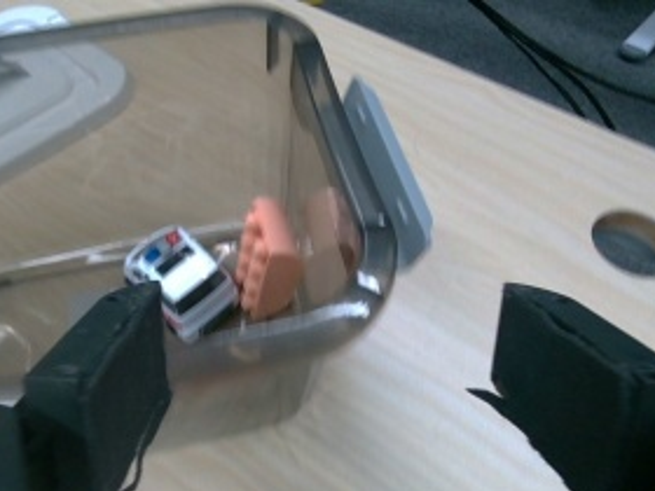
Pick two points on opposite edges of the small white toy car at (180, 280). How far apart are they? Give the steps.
Actual span ≈ 5.6 cm
Edge pixels: (142, 240), (218, 320)
Span in pixels = √((218 − 142)² + (320 − 240)²) = 110 px
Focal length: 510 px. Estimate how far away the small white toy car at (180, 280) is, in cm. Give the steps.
Depth = focal length × actual span ÷ span in pixels = 510 × 5.6 ÷ 110 = 26.0 cm
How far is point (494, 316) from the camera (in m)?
0.28
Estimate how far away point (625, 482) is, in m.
0.07
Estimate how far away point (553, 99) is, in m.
1.30
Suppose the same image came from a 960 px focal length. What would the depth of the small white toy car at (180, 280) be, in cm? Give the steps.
Depth = focal length × actual span ÷ span in pixels = 960 × 5.6 ÷ 110 = 48.9 cm
